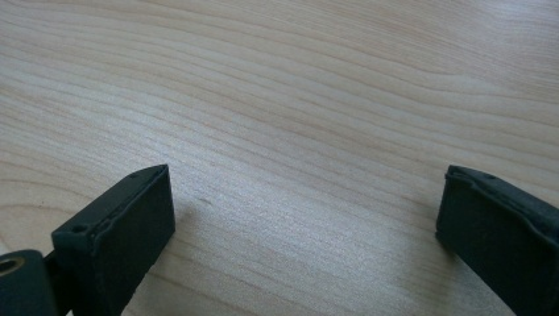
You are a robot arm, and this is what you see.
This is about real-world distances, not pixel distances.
From point (505, 241) to point (256, 258) it is 6.6 centimetres.
Point (289, 153) lies at roughly 11.0 centimetres from the camera.
Point (289, 153) and point (481, 250) sit about 6.6 centimetres from each other.
Checking point (481, 250) against point (174, 299), the farther from the camera turns out to be point (174, 299).
